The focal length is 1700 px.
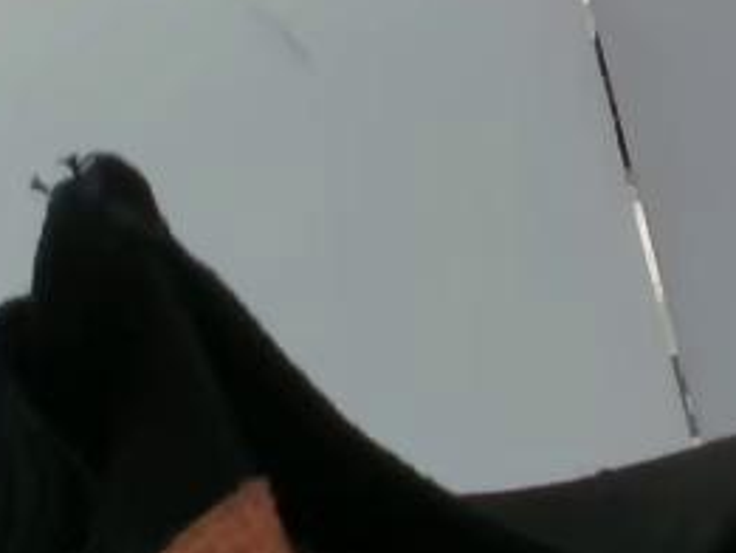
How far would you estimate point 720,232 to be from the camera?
33.99 inches

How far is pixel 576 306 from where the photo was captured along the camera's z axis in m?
0.90

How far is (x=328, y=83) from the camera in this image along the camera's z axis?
0.86 m

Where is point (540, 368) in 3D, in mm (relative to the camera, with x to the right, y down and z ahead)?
(88, 47, 890)

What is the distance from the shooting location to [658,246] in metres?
0.91

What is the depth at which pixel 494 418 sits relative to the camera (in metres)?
0.88

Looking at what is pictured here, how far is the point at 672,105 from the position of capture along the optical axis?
869mm

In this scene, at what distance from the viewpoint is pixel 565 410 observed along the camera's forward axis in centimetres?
89.2

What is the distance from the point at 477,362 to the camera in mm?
878

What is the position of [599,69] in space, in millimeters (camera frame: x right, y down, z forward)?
(121, -110, 911)

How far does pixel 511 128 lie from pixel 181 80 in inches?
6.98

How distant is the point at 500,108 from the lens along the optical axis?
0.89m

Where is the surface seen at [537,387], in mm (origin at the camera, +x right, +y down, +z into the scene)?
(87, 57, 888)
